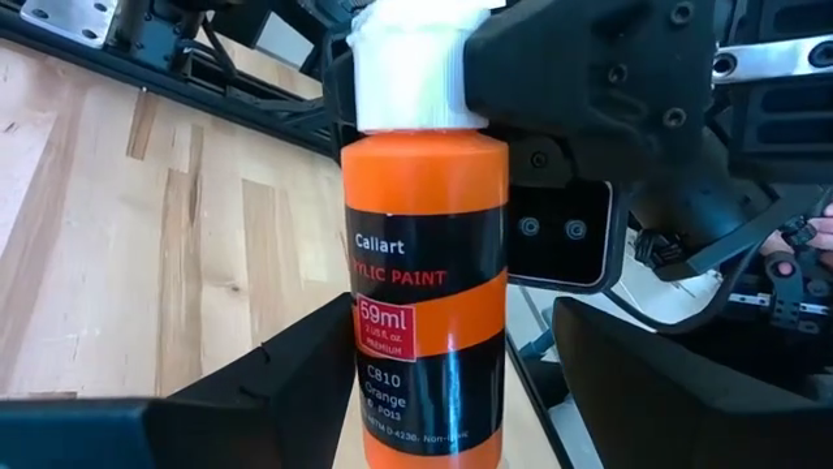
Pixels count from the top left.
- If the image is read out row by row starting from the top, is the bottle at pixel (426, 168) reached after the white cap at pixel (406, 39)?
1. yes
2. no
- 1
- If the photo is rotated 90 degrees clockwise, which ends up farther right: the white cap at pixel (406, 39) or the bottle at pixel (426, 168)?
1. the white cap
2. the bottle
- 1
